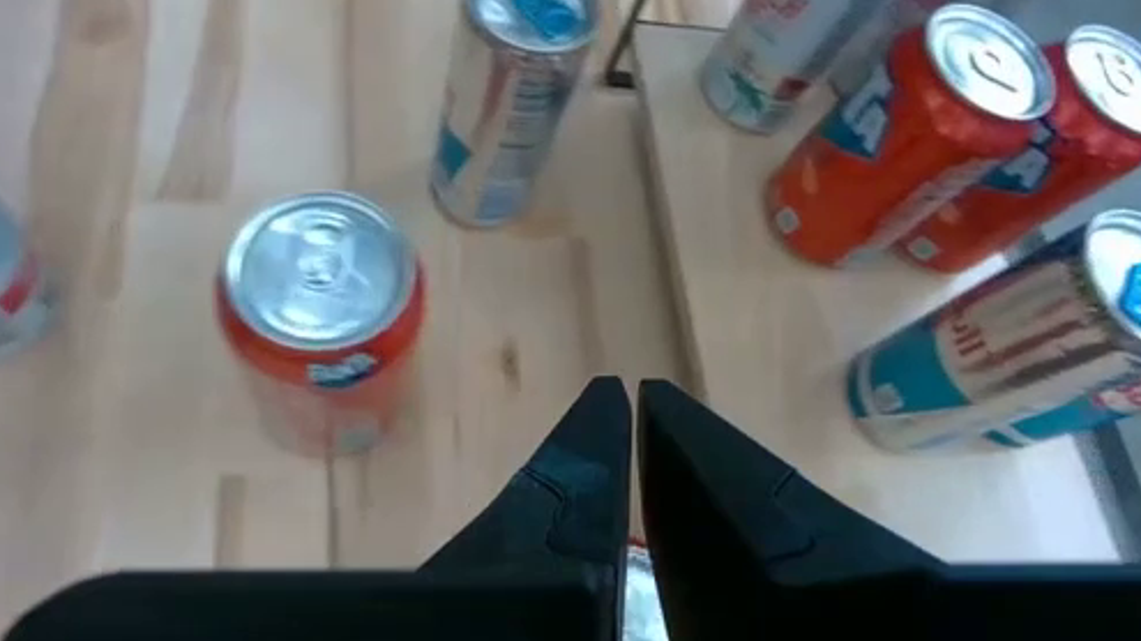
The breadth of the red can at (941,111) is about 2.3 inches.
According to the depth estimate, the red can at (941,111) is 10.8 inches from the camera.
